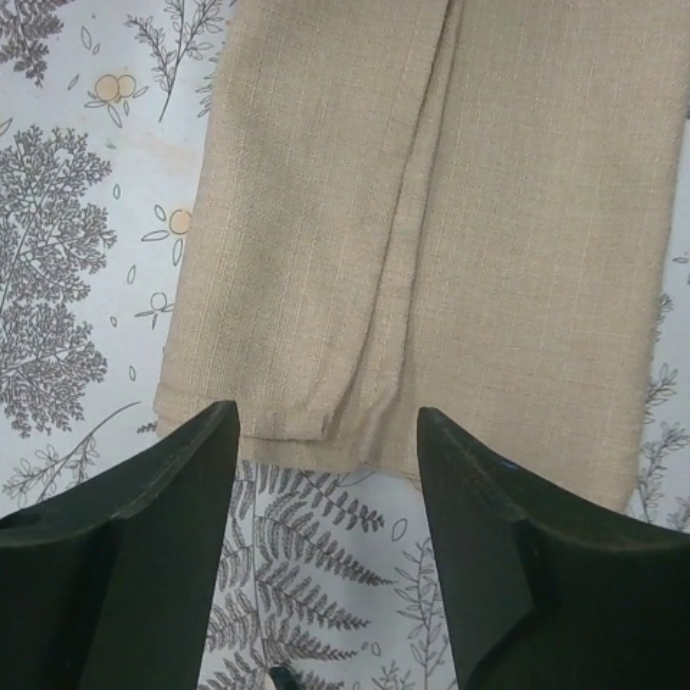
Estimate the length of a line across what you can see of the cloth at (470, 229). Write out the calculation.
Physical size ≈ 16.4 cm
Edge pixels: (199, 191), (663, 257)
Size in the image = √((663 - 199)² + (257 - 191)²) = 469 px
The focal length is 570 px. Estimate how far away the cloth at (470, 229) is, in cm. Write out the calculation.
Depth = focal length · physical size / size in the image = 570 · 16.4 / 469 = 19.9 cm
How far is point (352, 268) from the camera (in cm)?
20.5
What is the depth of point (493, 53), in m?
0.206
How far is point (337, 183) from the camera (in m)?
0.206
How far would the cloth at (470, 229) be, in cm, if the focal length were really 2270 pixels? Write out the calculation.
Depth = focal length · physical size / size in the image = 2270 · 16.4 / 469 = 79.4 cm
